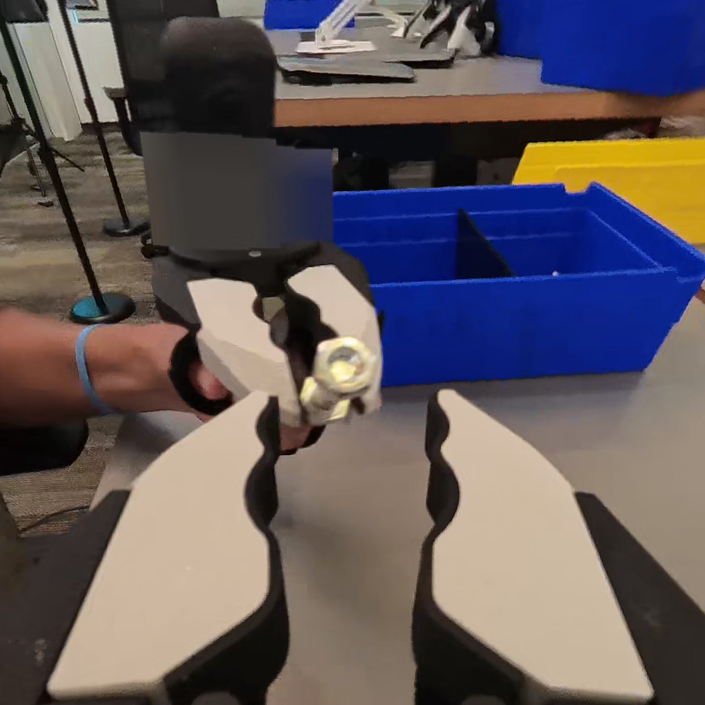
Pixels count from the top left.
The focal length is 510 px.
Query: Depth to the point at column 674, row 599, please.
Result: 6.7 centimeters
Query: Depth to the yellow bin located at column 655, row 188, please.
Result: 64.3 centimeters
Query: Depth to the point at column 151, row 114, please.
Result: 236.5 centimeters
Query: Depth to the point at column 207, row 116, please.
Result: 24.0 centimeters
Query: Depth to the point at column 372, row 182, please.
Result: 171.2 centimeters
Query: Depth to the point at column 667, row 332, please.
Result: 43.3 centimeters
